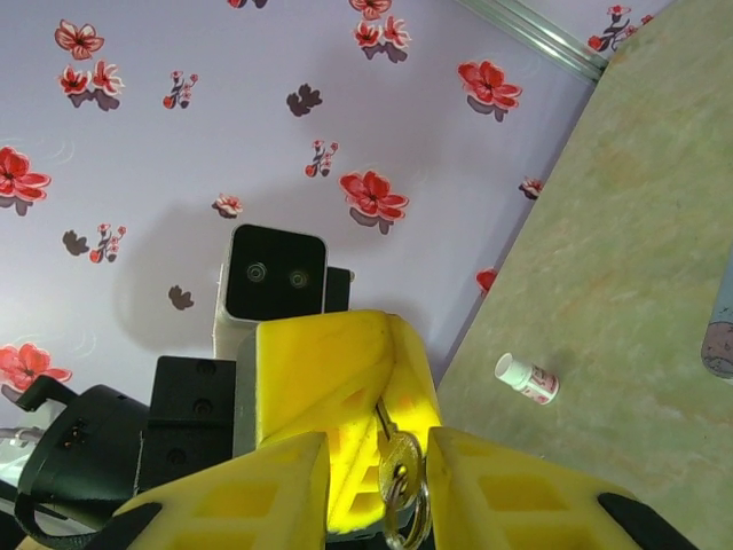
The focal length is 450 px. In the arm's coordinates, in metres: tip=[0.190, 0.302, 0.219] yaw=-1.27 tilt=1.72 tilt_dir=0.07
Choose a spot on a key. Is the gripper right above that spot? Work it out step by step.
Key: pixel (401, 461)
Spot straight below the gripper: (390, 457)
Error right in the picture ~ 0.002 m
Error up in the picture ~ -0.002 m
Picture right, in the arm's axes = (cos(yaw), sin(yaw)) = (cos(-1.27), sin(-1.27)) = (0.296, -0.955)
Picture up, in the arm's axes = (-sin(yaw), cos(yaw)) = (0.955, 0.296)
Move = error right * picture right + error up * picture up = 0.002 * (0.296, -0.955) + (-0.002) * (0.955, 0.296) = (-0.001, -0.003) m
Target = tip + move = (0.190, 0.302) + (-0.001, -0.003) = (0.189, 0.299) m
Distance to move = sqrt((-0.001)**2 + (-0.003)**2) = 0.003 m
Lined up (within 0.02 m)? 0.003 < 0.02, so yes
